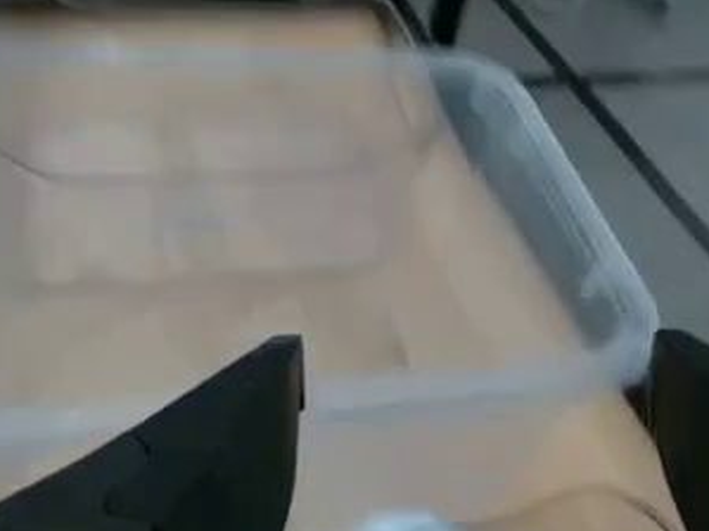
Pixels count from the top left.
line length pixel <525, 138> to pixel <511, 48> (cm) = 225
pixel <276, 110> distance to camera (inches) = 14
